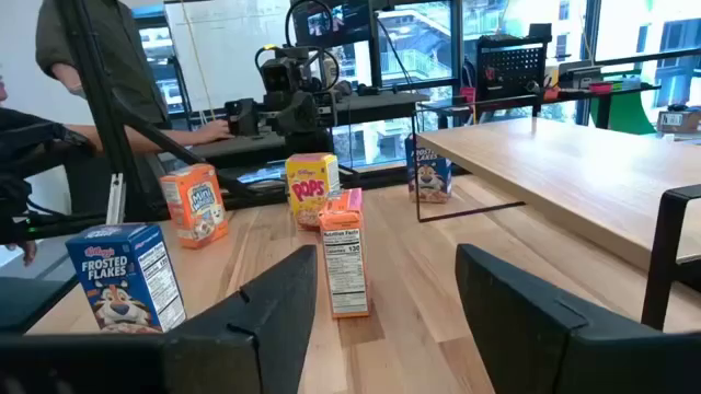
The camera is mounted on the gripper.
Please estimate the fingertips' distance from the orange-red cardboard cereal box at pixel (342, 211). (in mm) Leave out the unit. 234
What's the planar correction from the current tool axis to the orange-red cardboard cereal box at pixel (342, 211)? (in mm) 25 left, 77 down
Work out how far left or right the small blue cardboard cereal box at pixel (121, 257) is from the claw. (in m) 0.236 left
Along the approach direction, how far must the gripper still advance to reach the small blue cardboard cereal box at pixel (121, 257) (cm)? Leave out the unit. 19.8
